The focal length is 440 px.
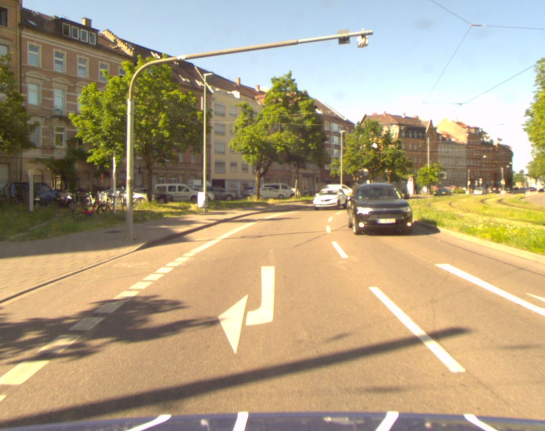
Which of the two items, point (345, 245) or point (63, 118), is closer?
point (345, 245)

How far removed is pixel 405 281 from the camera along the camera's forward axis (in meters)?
8.14

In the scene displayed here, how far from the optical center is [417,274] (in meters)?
8.70

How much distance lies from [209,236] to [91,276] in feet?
24.7

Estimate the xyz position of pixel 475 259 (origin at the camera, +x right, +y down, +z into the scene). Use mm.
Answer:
(4461, 954, 10265)

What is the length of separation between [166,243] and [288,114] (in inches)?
1126

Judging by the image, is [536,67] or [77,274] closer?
[77,274]

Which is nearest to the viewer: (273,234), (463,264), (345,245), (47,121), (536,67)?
(463,264)

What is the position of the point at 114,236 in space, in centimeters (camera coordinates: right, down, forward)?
(-545, 70, 1475)

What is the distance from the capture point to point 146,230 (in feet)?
56.5

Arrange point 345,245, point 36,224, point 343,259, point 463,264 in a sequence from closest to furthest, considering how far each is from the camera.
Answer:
1. point 463,264
2. point 343,259
3. point 345,245
4. point 36,224

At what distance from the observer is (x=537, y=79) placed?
1819 inches

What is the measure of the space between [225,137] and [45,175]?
28.3 m

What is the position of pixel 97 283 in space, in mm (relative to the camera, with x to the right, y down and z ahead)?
(-3344, 1262, 8210)

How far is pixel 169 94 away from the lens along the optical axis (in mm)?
30692

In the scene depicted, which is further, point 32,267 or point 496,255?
point 496,255

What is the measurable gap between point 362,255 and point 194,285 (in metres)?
4.81

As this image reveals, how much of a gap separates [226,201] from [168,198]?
5319mm

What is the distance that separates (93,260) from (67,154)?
3575 centimetres

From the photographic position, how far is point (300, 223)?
2144 cm

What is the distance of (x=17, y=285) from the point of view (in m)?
7.68

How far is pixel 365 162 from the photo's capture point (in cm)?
6002

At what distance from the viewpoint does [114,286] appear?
7856 millimetres
